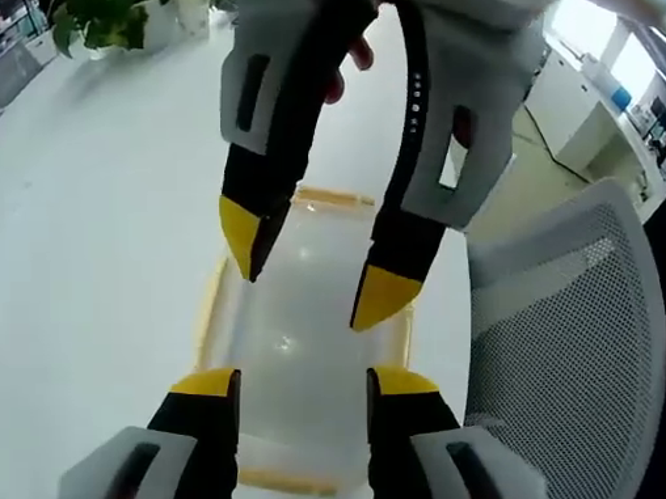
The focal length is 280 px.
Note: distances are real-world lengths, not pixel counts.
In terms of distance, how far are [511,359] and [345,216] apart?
0.215 metres

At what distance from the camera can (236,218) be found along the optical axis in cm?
11.3

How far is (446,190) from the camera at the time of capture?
0.076 meters

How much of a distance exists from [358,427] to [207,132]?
0.342 meters

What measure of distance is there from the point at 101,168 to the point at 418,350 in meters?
0.412

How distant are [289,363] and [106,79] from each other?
24.36 inches

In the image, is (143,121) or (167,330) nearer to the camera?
(167,330)

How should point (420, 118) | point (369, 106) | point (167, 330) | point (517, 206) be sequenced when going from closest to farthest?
point (420, 118) < point (167, 330) < point (369, 106) < point (517, 206)

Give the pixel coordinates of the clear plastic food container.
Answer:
[298,368]

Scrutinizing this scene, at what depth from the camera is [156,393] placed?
171 millimetres

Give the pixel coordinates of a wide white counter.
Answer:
[75,224]

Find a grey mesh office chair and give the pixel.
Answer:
[560,355]

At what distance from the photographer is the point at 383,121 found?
0.328 metres

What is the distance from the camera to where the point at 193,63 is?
14.11 inches

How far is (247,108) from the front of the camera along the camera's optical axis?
0.284 feet

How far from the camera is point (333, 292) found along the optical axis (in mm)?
229

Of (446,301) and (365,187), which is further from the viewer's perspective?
(365,187)

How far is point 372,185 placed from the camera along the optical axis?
28.0cm

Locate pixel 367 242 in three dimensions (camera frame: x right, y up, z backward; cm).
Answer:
(3.1, 0.6, -25.2)

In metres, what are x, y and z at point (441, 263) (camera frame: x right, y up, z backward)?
(0.104, -0.014, -0.253)
